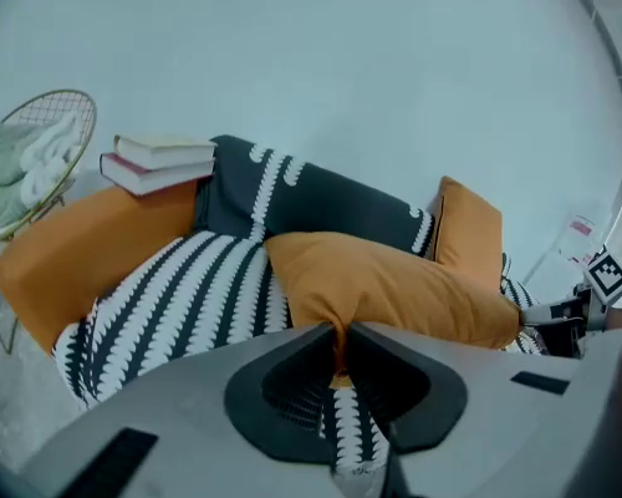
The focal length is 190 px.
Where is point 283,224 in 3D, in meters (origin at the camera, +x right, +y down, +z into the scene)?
(-0.091, -0.077, 0.602)

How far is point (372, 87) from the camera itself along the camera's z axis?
464mm

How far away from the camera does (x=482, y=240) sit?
52.7 cm

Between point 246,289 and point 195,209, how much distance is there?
33.3 cm

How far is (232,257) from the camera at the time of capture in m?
0.523

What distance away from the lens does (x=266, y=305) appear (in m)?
0.418

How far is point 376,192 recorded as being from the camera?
61.3 cm

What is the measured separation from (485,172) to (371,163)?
0.523 m

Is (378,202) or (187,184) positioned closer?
(187,184)

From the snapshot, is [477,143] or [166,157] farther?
[477,143]

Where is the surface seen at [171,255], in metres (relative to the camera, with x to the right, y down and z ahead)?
(-0.365, 0.023, 0.442)

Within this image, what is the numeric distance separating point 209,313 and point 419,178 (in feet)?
2.509

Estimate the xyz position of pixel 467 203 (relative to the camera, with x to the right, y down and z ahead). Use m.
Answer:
(0.569, -0.160, 0.537)

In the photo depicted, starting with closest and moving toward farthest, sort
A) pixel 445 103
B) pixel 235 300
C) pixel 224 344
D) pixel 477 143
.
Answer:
1. pixel 224 344
2. pixel 235 300
3. pixel 445 103
4. pixel 477 143

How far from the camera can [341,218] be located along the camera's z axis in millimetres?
607

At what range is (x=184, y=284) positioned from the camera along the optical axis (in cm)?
38.5

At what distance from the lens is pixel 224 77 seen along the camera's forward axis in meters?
0.461

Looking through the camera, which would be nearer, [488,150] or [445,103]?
[445,103]

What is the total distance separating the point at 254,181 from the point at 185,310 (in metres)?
0.409

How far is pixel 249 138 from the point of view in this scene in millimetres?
573

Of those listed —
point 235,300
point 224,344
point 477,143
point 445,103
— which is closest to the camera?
point 224,344

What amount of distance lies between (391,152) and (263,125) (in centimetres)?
45.1

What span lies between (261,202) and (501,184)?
3.352ft
